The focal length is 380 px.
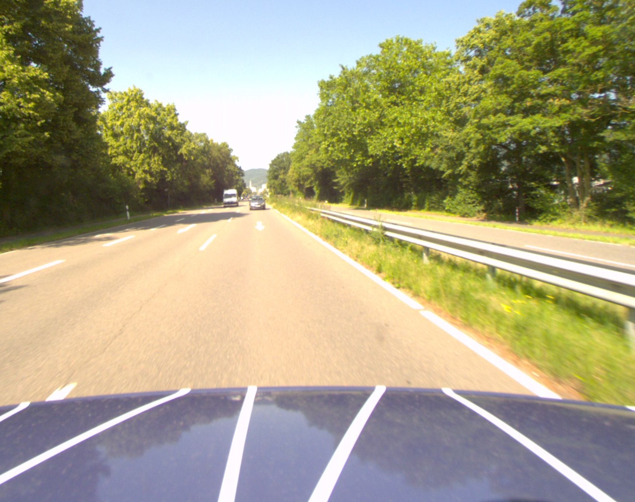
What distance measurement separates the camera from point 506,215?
30.1m

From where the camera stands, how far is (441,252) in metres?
6.85

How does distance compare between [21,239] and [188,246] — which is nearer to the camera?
[188,246]

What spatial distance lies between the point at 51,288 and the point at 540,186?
30.3 m

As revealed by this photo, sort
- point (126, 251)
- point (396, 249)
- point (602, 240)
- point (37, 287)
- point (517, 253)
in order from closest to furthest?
point (37, 287), point (396, 249), point (126, 251), point (517, 253), point (602, 240)

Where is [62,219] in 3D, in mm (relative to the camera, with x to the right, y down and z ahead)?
(-17054, -1953, 22744)

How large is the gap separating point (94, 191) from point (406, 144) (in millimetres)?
30184

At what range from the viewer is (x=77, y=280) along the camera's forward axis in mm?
7574

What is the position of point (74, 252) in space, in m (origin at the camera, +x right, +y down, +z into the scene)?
(-8.15, 0.10, 11.63)

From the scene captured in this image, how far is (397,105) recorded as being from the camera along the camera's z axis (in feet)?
133

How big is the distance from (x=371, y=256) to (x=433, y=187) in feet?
94.6

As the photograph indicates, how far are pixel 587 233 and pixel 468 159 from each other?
10.9 metres

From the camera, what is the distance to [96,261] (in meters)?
9.84

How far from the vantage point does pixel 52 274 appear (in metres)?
8.20

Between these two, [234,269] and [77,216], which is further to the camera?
[77,216]

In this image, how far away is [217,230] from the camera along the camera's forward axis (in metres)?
17.6

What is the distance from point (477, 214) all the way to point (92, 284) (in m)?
29.0

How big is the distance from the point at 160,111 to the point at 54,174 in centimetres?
2666

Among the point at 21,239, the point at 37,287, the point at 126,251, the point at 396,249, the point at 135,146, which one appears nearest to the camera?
the point at 37,287

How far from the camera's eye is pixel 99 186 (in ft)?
90.7

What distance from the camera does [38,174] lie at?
18429 millimetres

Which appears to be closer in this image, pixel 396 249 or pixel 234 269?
pixel 234 269

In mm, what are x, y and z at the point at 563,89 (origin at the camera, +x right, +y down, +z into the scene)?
(13086, -8911, 22193)
